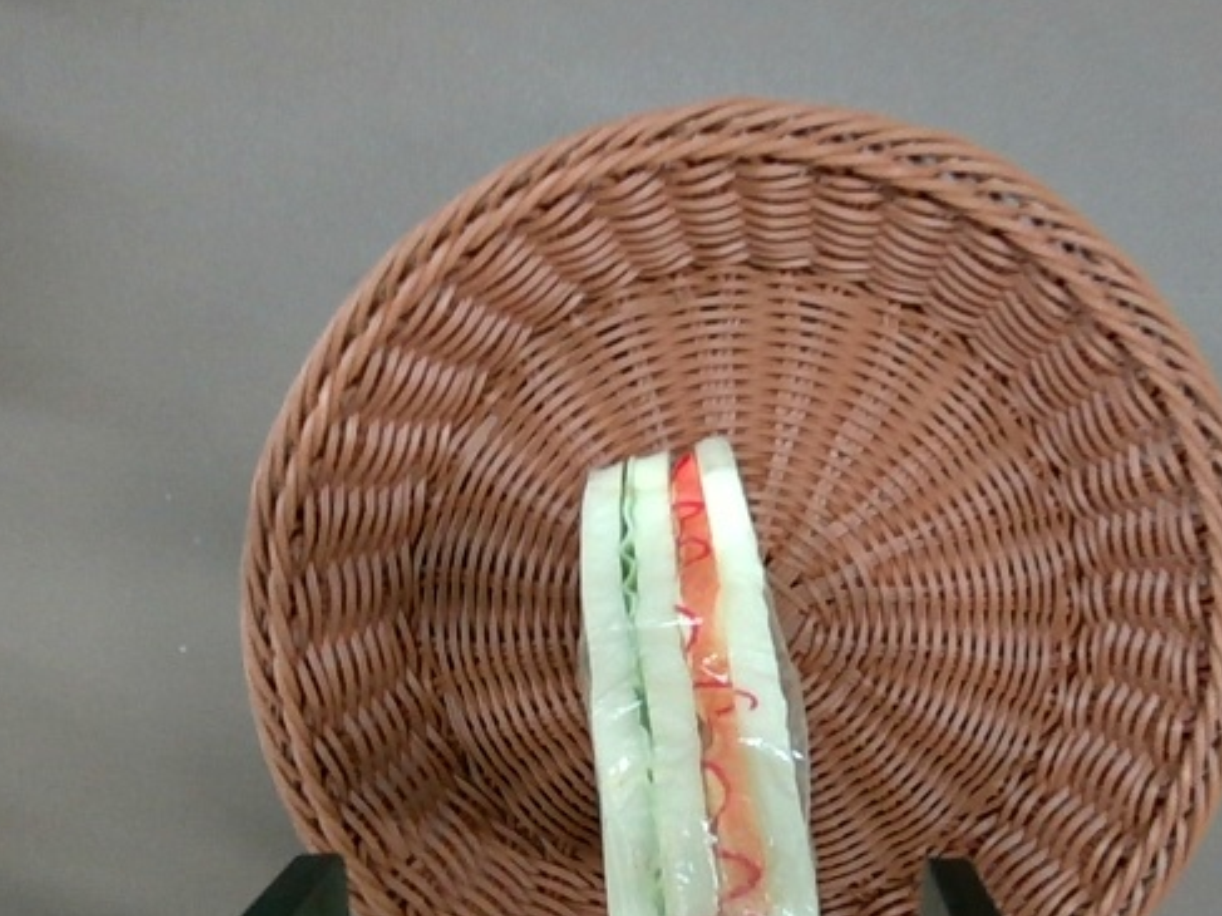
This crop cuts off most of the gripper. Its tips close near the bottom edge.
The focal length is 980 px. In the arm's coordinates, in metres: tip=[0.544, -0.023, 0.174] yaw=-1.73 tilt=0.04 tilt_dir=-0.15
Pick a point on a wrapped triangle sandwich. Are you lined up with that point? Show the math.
Wrapped triangle sandwich: at (696, 736)
Going straight down, the gripper lands at: (663, 732)
Offset right in the picture ≈ 0.008 m
Offset up in the picture ≈ -0.001 m
Picture right, in the arm's axes = (cos(yaw), sin(yaw)) = (cos(-1.73), sin(-1.73)) = (-0.159, -0.987)
Picture up, in the arm's axes = (-sin(yaw), cos(yaw)) = (0.987, -0.159)
Move = offset right × picture right + offset up × picture up = 0.008 × (-0.159, -0.987) + (-0.001) × (0.987, -0.159) = (-0.002, -0.008) m
Target = tip + move = (0.544, -0.023) + (-0.002, -0.008) = (0.542, -0.031) m
Length of the move = √((-0.002)² + (-0.008)²) = 0.008 m
Lined up (within 0.02 m)? 0.008 < 0.02, so yes
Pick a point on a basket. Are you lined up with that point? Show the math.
Basket: at (1035, 473)
Going straight down, the gripper lands at: (663, 732)
Offset right in the picture ≈ 0.117 m
Offset up in the picture ≈ 0.060 m
Picture right, in the arm's axes = (cos(yaw), sin(yaw)) = (cos(-1.73), sin(-1.73)) = (-0.159, -0.987)
Picture up, in the arm's axes = (-sin(yaw), cos(yaw)) = (0.987, -0.159)
Move = offset right × picture right + offset up × picture up = 0.117 × (-0.159, -0.987) + 0.060 × (0.987, -0.159) = (0.041, -0.125) m
Target = tip + move = (0.544, -0.023) + (0.041, -0.125) = (0.585, -0.148) m
Length of the move = √(0.041² + (-0.125)²) = 0.132 m
Lined up (within 0.02 m)? 0.132 ≥ 0.02, so no
